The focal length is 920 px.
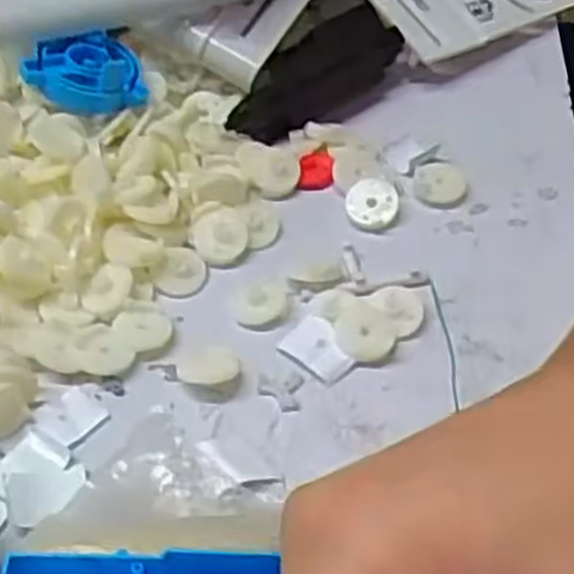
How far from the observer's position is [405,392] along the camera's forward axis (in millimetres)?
345

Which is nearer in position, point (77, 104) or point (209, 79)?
point (77, 104)

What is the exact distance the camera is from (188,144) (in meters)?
0.417

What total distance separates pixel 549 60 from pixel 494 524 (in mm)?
381

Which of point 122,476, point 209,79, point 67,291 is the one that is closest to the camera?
point 122,476

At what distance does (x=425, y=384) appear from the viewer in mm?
348

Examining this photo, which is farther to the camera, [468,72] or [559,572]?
[468,72]

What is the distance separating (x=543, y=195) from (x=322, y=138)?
0.104m

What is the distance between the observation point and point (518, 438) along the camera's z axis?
18.2cm

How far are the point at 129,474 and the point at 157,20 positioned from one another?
237 mm

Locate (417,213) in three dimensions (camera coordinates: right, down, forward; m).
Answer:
(0.058, -0.032, 0.410)

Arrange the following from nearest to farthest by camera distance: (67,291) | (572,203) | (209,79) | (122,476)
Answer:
(122,476)
(67,291)
(572,203)
(209,79)

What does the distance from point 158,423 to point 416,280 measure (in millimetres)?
128

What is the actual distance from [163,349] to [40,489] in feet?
0.238

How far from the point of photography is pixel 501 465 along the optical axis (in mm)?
177

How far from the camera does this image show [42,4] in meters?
0.421

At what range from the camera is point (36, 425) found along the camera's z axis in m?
0.328

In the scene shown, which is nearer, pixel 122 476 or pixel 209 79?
pixel 122 476

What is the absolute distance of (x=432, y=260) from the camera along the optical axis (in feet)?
1.280

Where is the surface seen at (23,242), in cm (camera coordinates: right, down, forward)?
(-10.6, -1.8, 36.8)

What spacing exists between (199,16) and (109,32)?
0.144ft

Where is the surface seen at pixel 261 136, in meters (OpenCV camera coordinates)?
(-0.012, -0.071, 0.436)

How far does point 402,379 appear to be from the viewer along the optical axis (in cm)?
34.8
